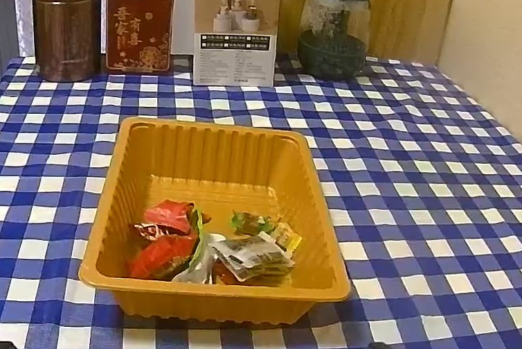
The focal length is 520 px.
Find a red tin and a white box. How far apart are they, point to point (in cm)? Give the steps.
Red tin: at (138, 25), depth ≈ 78.9 cm
White box: at (237, 25), depth ≈ 76.5 cm
Offset in the image plane ≈ 15.7 cm
Depth offset = 78.9 - 76.5 = 2.4 cm
Total distance = √(offset in the image plane² + depth offset²) = √(15.7² + 2.4²) = 15.9 cm
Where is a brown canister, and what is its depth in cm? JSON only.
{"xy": [66, 18], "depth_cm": 75.5}
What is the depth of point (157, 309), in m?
0.428
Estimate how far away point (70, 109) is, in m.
0.737
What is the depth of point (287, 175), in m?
0.586
